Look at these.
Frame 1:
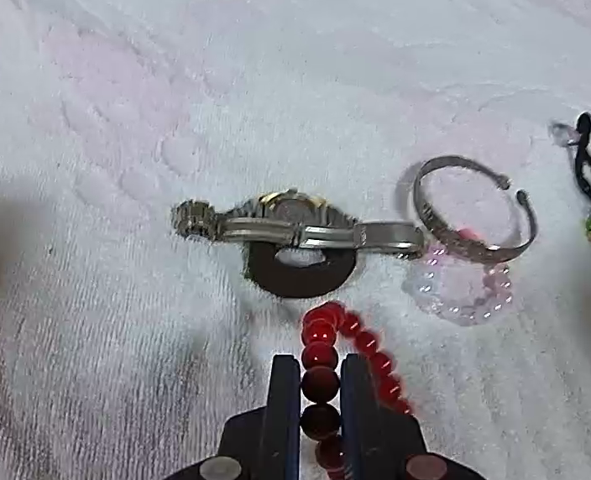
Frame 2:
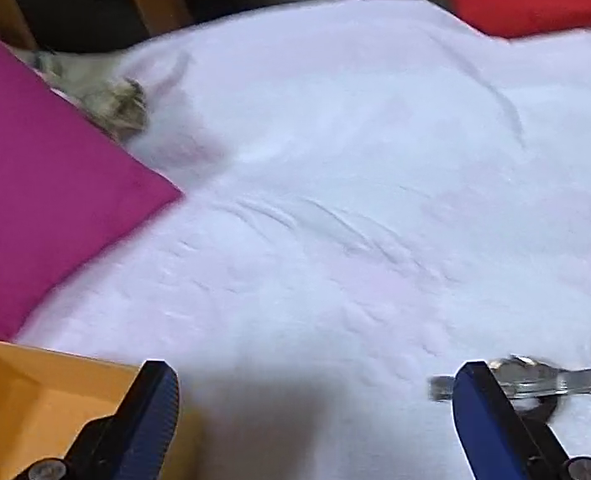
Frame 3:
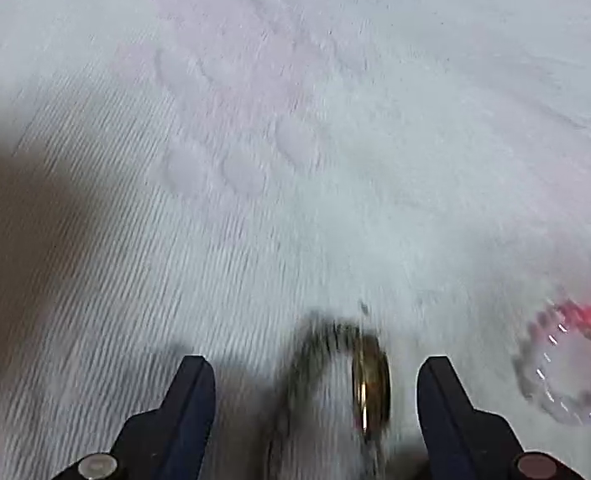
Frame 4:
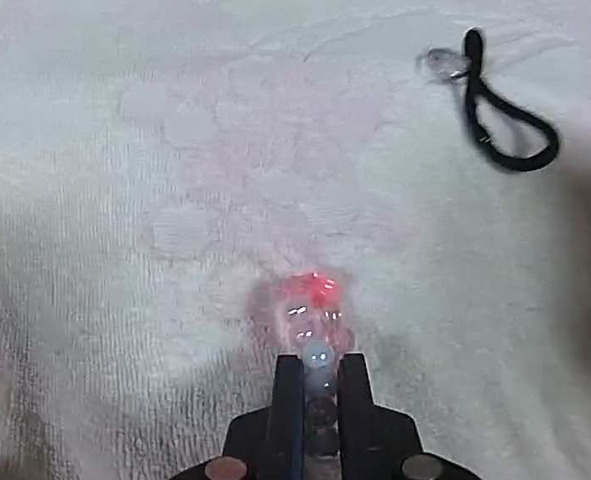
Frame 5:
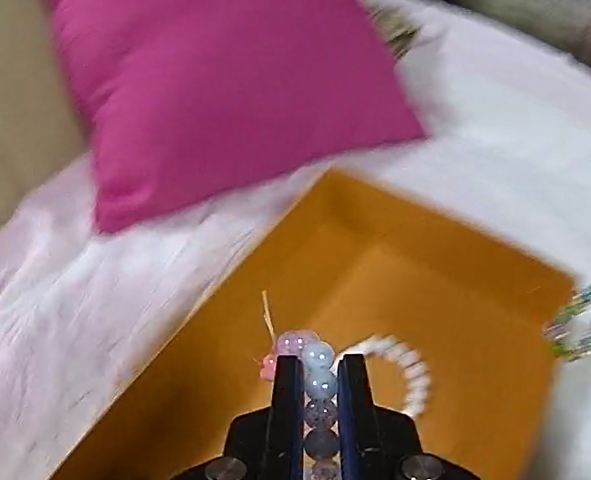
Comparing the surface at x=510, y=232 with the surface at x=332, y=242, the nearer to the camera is the surface at x=332, y=242.
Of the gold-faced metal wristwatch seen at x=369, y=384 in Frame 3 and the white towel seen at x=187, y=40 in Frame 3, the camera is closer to the gold-faced metal wristwatch.
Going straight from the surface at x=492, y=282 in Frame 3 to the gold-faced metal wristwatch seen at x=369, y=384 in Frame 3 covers 6 cm.
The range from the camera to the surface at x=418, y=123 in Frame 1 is 26 cm.
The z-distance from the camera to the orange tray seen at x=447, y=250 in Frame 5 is 37 cm.
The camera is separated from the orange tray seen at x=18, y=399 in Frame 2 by 34 cm.
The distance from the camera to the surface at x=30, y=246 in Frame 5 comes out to 38 cm.
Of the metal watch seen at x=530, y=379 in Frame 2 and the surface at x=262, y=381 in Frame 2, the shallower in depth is the metal watch seen at x=530, y=379 in Frame 2.
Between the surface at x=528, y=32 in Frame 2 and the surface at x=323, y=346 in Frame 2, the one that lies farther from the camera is the surface at x=528, y=32 in Frame 2.
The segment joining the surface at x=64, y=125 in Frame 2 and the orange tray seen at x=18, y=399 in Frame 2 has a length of 30 cm.
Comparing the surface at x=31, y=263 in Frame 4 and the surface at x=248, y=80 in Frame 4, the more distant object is the surface at x=248, y=80 in Frame 4.
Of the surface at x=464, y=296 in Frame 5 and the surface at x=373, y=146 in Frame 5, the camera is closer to the surface at x=464, y=296 in Frame 5.
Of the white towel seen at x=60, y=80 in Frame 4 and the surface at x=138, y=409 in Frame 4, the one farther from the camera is the white towel seen at x=60, y=80 in Frame 4.
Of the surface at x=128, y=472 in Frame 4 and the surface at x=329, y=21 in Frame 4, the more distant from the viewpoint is the surface at x=329, y=21 in Frame 4.
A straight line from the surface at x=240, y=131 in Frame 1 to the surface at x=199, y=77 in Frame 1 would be 4 cm long.
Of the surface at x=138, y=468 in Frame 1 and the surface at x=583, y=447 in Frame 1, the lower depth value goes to the surface at x=138, y=468 in Frame 1.
